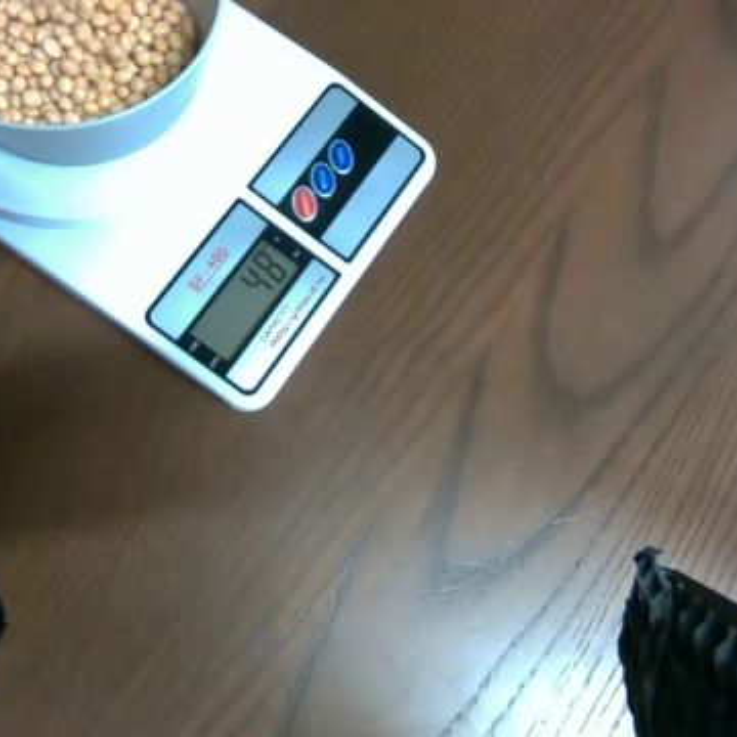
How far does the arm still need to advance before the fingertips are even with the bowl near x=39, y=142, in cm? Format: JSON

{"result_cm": 16.7}

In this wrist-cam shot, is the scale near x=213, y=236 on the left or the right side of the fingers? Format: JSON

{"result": "left"}

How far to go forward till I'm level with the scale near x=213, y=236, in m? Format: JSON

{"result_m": 0.205}

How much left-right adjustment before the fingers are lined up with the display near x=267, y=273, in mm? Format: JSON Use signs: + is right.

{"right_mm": -21}

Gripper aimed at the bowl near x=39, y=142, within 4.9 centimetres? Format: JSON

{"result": false}

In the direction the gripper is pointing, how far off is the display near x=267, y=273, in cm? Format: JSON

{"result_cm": 20.1}

